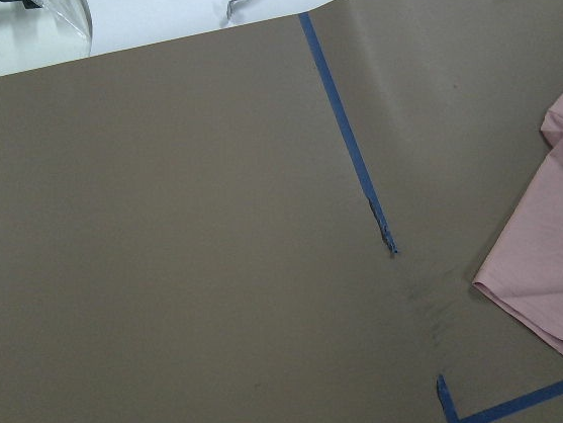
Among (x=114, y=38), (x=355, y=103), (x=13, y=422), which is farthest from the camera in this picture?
(x=114, y=38)

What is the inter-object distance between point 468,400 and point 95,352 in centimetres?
30.4

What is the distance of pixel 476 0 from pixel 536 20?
0.066 metres

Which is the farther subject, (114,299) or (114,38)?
(114,38)

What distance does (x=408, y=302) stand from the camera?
405 mm

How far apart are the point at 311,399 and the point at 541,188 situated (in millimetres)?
288

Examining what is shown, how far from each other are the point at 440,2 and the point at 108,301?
0.436 meters

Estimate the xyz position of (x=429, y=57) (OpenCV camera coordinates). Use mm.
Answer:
(147, -154, 474)

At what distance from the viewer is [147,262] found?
15.38 inches

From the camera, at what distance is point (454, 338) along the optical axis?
15.78 inches

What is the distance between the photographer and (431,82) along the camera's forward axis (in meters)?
0.466

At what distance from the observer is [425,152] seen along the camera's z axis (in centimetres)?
44.5

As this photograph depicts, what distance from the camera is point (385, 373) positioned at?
38.7 cm

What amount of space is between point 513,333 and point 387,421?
0.134m

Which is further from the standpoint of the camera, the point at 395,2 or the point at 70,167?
the point at 395,2

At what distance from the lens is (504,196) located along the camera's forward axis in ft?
1.451

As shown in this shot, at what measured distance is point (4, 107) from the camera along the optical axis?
0.413 metres

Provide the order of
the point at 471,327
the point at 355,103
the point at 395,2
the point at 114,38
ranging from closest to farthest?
the point at 471,327, the point at 355,103, the point at 395,2, the point at 114,38

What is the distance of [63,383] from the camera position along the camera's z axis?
0.359 metres

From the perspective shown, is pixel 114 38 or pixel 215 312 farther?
pixel 114 38

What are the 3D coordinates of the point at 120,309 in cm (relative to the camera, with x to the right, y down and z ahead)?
(-13.1, 7.9, 37.8)

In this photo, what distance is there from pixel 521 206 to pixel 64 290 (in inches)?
16.10

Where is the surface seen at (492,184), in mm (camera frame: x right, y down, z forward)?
(197, -25, 444)
